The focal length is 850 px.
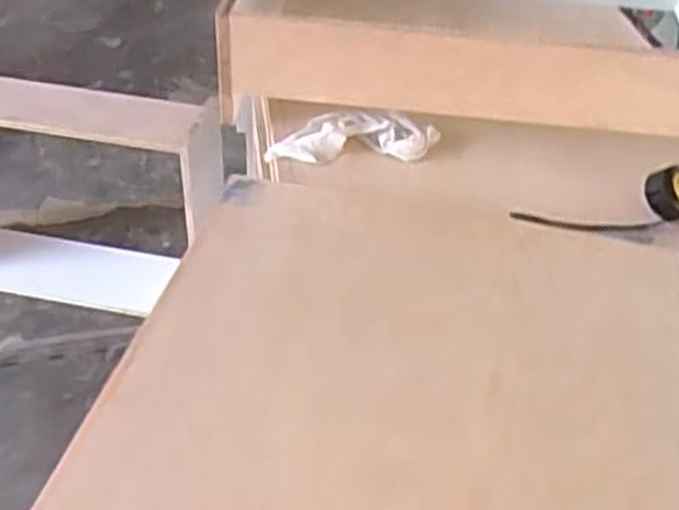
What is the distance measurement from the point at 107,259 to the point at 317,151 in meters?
1.186

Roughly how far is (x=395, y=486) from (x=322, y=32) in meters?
0.551

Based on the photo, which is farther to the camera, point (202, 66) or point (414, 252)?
point (202, 66)

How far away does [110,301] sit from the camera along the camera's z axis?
6.445 feet

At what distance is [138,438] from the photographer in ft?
2.247

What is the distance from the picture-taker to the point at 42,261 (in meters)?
2.049

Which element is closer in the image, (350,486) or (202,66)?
(350,486)

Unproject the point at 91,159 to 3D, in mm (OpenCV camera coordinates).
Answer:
(-690, -266, 2337)

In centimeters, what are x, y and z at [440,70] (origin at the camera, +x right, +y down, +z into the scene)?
(11.7, -21.5, 99.1)

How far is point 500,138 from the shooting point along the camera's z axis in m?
1.019

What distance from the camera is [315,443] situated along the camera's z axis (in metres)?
0.665

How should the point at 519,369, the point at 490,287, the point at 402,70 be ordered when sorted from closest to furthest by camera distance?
the point at 519,369 < the point at 490,287 < the point at 402,70

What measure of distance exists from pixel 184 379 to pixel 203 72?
2.064 meters

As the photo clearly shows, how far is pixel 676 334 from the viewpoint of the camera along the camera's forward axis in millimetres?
801

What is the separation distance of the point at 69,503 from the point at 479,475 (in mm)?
318

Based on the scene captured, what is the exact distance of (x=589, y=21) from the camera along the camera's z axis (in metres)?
1.288

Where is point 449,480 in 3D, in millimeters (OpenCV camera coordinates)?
(85, 174, 655)

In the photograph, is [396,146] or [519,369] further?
[396,146]

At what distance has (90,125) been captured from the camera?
1.653m

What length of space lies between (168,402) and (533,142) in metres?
0.545

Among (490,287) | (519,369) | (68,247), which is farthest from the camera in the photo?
(68,247)

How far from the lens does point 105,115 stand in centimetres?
168.0

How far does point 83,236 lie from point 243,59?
4.081 ft
